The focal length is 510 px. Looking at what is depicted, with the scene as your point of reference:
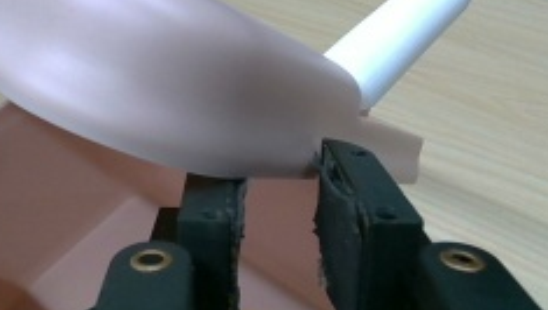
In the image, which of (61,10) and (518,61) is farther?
(518,61)

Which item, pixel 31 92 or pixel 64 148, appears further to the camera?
pixel 64 148

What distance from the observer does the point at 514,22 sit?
0.49 m

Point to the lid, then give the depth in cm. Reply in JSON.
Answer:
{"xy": [94, 45], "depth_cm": 7.4}

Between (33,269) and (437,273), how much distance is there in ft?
1.05

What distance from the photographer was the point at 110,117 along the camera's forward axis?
76 millimetres

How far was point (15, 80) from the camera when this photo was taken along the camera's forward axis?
8.0 centimetres

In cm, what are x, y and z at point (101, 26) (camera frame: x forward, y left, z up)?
(7.4, 2.6, 1.9)

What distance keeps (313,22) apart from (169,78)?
1.527 feet

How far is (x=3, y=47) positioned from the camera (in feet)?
0.27

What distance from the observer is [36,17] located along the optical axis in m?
0.08

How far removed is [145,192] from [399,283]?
31.4 centimetres

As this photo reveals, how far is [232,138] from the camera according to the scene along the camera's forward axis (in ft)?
0.28

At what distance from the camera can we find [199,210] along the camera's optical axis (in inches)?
2.99

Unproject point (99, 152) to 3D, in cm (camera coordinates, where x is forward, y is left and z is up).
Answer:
(33.0, 11.7, 0.2)

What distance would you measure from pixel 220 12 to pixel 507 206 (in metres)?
0.32

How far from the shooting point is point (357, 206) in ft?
0.26

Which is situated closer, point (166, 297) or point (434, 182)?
point (166, 297)
